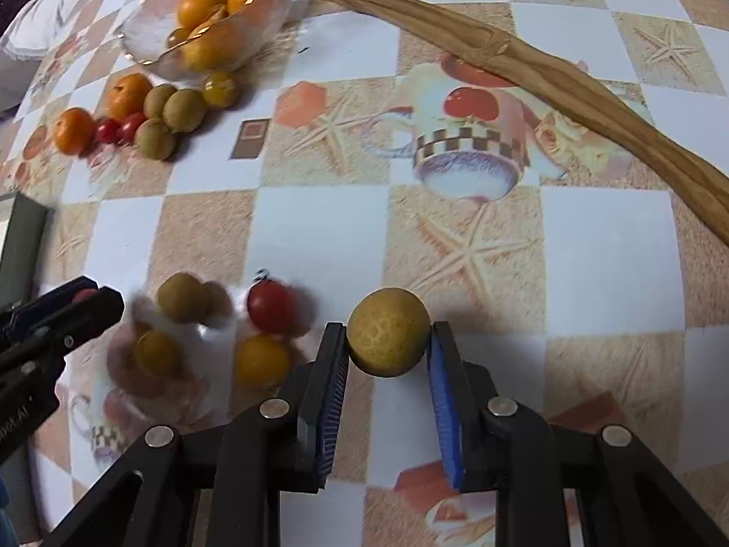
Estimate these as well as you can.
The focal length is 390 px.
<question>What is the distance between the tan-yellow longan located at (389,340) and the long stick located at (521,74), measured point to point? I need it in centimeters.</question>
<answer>13.9 cm</answer>
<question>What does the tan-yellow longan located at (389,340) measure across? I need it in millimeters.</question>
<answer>25 mm</answer>
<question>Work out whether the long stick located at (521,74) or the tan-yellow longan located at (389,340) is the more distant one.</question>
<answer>the long stick</answer>
